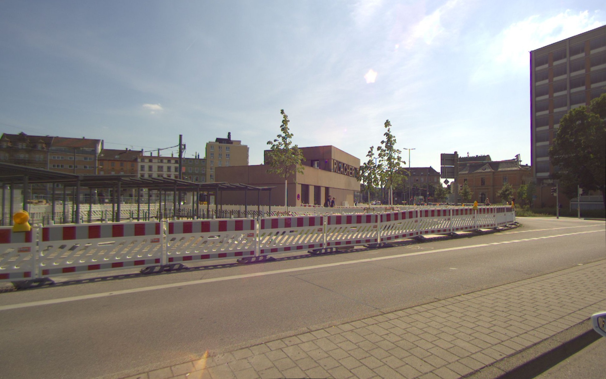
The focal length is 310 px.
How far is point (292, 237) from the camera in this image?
36.9ft

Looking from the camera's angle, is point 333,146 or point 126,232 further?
point 333,146

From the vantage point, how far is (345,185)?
41092 mm

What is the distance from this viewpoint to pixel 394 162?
1719cm

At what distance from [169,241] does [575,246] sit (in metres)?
13.6

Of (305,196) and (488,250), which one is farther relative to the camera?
(305,196)

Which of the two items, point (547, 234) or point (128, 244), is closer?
point (128, 244)

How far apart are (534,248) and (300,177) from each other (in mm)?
20762

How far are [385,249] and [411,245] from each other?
120 cm

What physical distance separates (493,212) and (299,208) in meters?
13.1

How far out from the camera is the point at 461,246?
932cm

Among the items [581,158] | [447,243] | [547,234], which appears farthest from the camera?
[581,158]

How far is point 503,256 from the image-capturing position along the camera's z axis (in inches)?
296

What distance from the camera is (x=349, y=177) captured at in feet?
140

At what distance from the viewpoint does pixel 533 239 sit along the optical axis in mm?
10660

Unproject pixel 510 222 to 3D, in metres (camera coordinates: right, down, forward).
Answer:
(11.61, 1.69, 17.55)

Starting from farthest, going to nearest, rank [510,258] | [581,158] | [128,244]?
[581,158]
[128,244]
[510,258]

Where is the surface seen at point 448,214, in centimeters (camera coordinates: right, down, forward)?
(586, 89, 1273)

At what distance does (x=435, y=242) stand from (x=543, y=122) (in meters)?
86.0

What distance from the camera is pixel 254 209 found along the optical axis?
25.0 metres

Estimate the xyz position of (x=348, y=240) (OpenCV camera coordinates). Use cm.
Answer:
(135, 146, 970)

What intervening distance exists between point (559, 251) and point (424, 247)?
331cm

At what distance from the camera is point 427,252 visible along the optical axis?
27.6 ft
